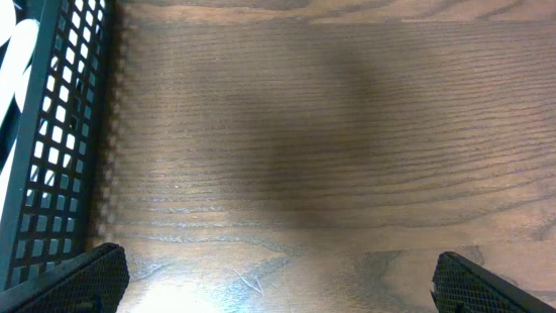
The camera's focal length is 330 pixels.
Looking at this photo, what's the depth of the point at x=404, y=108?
around 25.1 cm
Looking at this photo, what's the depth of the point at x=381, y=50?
around 26.2 cm
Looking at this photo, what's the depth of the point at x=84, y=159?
around 21.2 cm
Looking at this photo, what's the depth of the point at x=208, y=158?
around 23.5 cm
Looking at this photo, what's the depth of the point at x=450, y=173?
around 24.0 cm
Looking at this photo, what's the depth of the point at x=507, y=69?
around 26.3 cm
